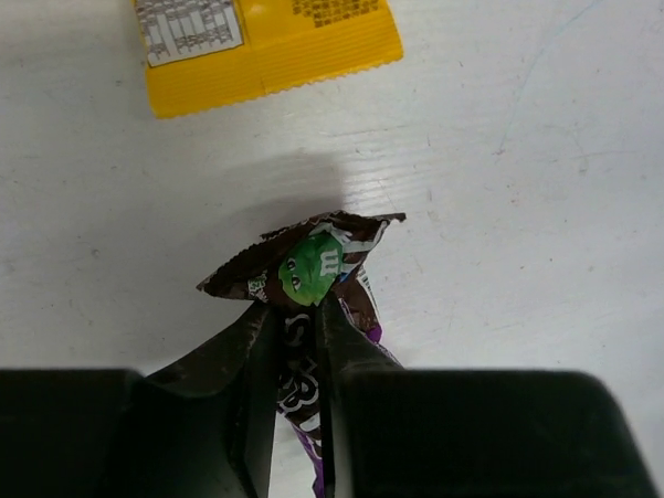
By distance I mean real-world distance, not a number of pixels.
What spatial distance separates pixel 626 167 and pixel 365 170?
4.42 inches

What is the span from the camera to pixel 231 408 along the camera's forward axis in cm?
6.3

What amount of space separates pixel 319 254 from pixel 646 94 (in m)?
0.143

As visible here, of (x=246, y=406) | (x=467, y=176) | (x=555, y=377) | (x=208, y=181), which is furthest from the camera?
(x=467, y=176)

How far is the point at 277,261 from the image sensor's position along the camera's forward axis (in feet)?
0.410

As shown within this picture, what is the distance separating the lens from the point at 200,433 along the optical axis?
0.164ft

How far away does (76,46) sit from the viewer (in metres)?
0.111

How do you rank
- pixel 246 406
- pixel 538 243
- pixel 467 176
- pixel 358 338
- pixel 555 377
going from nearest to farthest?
pixel 555 377
pixel 246 406
pixel 358 338
pixel 467 176
pixel 538 243

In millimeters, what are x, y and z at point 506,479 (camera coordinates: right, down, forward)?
(12, 16, 30)

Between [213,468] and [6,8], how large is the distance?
120mm

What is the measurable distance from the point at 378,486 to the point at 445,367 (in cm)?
18.1

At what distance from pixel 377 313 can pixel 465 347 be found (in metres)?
0.049

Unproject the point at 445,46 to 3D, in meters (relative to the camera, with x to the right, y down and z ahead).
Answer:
(0.036, -0.064, 0.139)

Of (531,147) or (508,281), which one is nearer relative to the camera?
(531,147)

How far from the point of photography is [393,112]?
0.142 meters

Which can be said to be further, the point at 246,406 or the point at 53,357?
the point at 53,357

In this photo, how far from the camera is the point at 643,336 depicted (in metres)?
0.222

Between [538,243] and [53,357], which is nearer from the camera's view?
[53,357]

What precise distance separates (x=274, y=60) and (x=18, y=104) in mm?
71

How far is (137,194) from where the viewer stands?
5.11 inches

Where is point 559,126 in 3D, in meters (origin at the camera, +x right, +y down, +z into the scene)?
(0.084, -0.045, 0.162)

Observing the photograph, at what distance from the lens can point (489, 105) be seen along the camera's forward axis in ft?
0.496

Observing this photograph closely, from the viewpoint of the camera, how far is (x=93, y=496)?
1.25 inches
